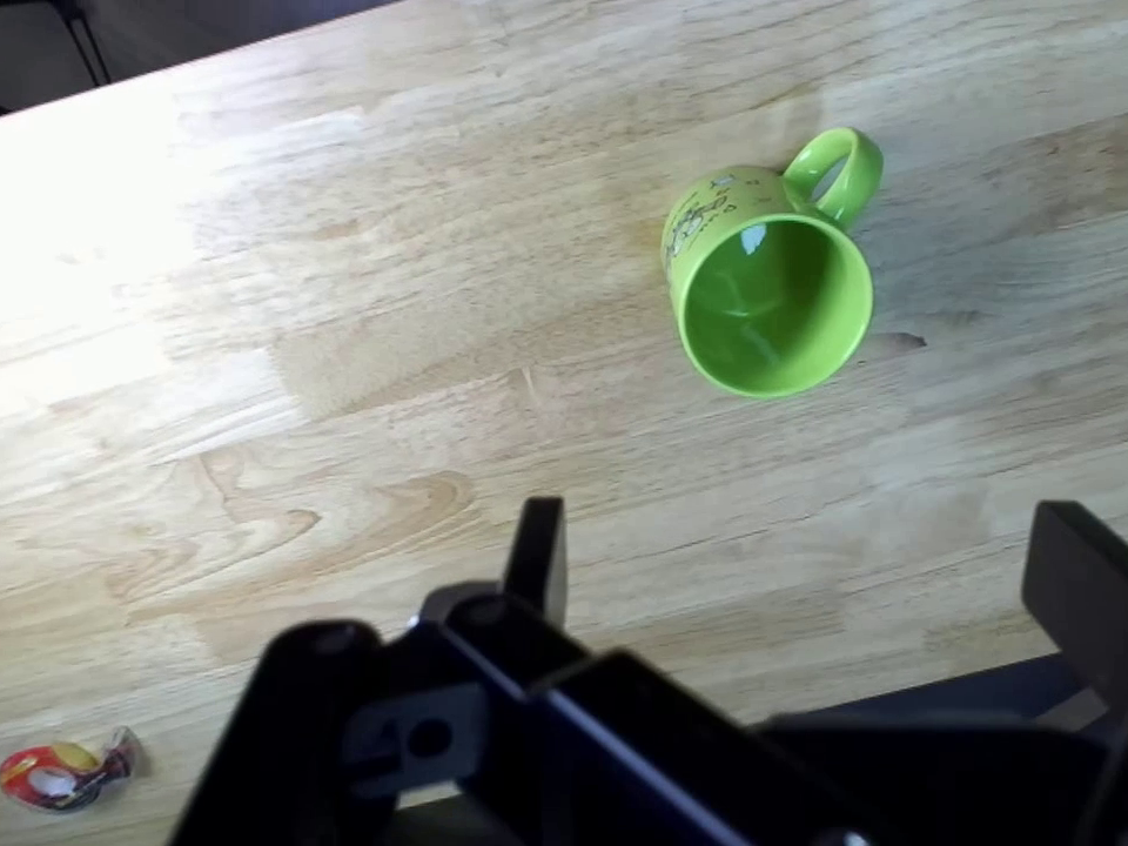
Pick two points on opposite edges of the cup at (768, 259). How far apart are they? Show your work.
Actual span ~ 11.1 cm
Edges: (759, 397), (774, 170)
Apparent span = sqrt((774 - 759)**2 + (397 - 170)**2) = 227 px
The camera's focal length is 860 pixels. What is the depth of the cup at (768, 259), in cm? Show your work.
Depth = focal length * actual span / apparent span = 860 * 11.1 / 227 = 42.1 cm
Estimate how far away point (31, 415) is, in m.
0.47
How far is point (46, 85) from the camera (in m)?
1.06
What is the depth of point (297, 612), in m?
0.55
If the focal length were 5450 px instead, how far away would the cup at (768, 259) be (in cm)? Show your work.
Depth = focal length * actual span / apparent span = 5450 * 11.1 / 227 = 266.5 cm
